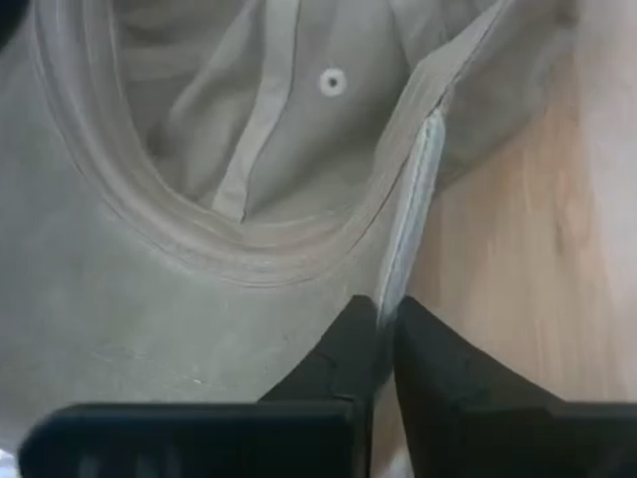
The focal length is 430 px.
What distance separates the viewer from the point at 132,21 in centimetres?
17.0

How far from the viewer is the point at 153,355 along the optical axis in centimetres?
15.7

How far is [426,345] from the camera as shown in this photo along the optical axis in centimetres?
7.6

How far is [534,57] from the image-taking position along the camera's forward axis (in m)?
0.131

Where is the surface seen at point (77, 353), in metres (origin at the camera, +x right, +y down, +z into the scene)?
(-0.088, 0.042, 0.161)

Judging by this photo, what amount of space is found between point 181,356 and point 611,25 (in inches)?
7.05

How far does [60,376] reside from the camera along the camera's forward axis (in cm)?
15.9

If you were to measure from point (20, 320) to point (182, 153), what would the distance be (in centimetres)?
8.6

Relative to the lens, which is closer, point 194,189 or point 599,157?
point 599,157

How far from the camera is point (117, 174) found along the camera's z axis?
17.2 cm

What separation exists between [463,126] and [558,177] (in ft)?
0.101

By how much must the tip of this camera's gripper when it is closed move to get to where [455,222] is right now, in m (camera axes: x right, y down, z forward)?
(0.021, -0.025, 0.008)

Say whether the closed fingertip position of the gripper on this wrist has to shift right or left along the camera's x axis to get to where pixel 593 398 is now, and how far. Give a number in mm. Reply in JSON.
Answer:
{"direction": "right", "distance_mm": 42}

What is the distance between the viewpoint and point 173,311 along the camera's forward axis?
0.160 meters

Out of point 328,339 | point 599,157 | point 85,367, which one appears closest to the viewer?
point 328,339

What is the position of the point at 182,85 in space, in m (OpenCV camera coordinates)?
(-0.053, -0.060, 0.173)

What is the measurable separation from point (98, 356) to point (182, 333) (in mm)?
32

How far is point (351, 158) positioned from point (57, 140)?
114 millimetres

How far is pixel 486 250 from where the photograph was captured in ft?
0.361

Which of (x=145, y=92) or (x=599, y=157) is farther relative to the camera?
(x=145, y=92)

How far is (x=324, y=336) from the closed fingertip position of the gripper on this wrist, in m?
0.032

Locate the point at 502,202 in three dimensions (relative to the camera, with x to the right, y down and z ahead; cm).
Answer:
(5.0, -1.0, 11.3)

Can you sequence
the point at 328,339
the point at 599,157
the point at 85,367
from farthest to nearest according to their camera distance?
1. the point at 85,367
2. the point at 599,157
3. the point at 328,339

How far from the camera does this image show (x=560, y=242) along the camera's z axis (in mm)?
103

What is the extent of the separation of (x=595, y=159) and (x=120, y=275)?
163 millimetres

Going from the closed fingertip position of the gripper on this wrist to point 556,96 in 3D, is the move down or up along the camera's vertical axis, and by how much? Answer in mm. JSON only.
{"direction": "up", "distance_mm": 63}

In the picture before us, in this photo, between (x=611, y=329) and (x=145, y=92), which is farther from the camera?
(x=145, y=92)
